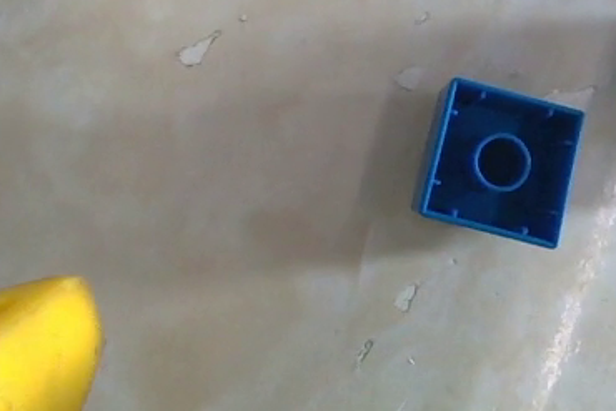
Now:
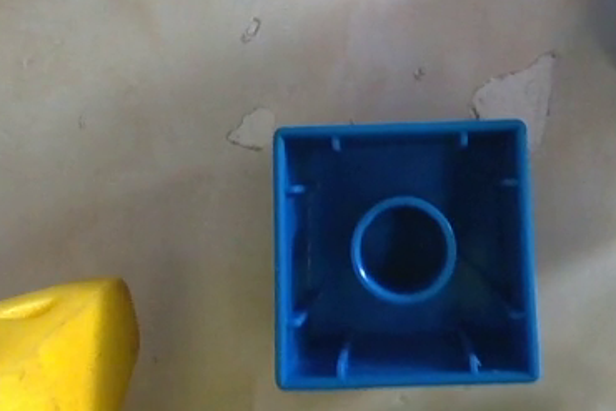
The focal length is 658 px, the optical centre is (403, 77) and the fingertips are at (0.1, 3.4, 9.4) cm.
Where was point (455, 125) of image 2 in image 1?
[547, 103]
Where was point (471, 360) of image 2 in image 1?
[523, 229]
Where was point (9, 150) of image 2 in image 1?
[255, 45]
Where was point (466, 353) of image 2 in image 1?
[521, 225]
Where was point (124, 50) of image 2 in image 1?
[341, 6]
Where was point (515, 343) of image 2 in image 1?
[546, 229]
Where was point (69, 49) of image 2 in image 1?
out of view
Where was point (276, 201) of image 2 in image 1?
[444, 113]
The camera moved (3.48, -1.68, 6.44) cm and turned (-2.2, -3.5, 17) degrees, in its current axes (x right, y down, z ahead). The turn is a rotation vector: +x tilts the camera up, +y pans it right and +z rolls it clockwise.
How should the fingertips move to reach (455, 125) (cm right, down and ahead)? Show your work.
Same point in image 1: (547, 103)
Lens distortion: small
Without the rotation = (547, 103) rotated by (2.2, 3.5, -17) degrees = (587, 28)
Parallax in x = 587 - 455 = 132 px
Pixels from centre = 587 - 403 = 184 px
Depth = (focal length * move right - pixels from centre * move ahead) / parallax = (658 * 3.48 - 184 * 6.44) / 132 = (2289.84 - 1184.96) / 132 = 1104.88 / 132 = 8.4 cm
Right of the camera = (x - centre x) * depth / focal length = (455 - 403) * 8.4 / 658 = 0.7 cm
Down from the camera = (y - centre y) * depth / focal length = (125 - 77) * 8.4 / 658 = 0.6 cm
Offset = (right, down, depth) - fingertips = (0.7, 0.6, 8.4) - (0.1, 3.4, 9.4) = (0.6, -2.8, -1.0) cm
Is that point where the fingertips would close? no
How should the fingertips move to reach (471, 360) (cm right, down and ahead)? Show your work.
Same point in image 1: (523, 229)
Lens distortion: small
Without the rotation = (523, 229) rotated by (2.2, 3.5, -17) degrees = (600, 157)
Parallax in y = 157 - 360 = -203 px
Pixels from centre = 157 - 77 = 80 px
Depth = (focal length * move down - pixels from centre * move ahead) / parallax = (658 * (-1.68) - 80 * 6.44) / (-203) = (-1105.44 - 515.2) / (-203) = -1620.64 / (-203) = 8.0 cm
Right of the camera = (x - centre x) * depth / focal length = (471 - 403) * 8.0 / 658 = 0.8 cm
Down from the camera = (y - centre y) * depth / focal length = (360 - 77) * 8.0 / 658 = 3.4 cm
Offset = (right, down, depth) - fingertips = (0.8, 3.4, 8.0) - (0.1, 3.4, 9.4) = (0.7, 0.0, -1.4) cm
Is that point where the fingertips would close? yes
